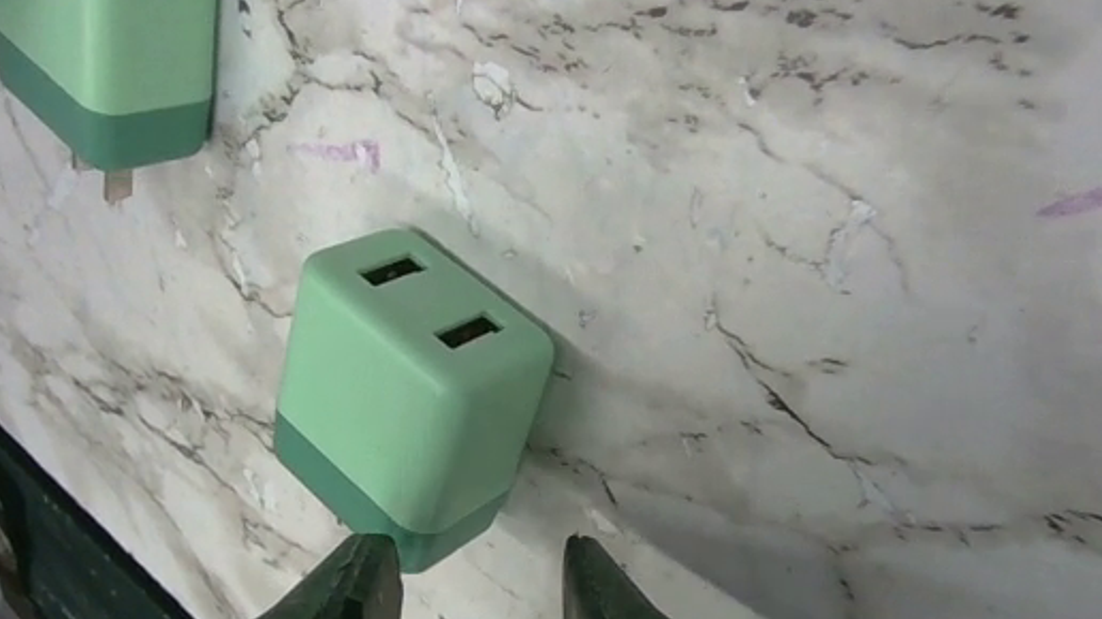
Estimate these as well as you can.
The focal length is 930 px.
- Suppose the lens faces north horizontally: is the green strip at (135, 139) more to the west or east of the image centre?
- West.
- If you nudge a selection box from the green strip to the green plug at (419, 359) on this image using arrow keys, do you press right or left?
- Right.
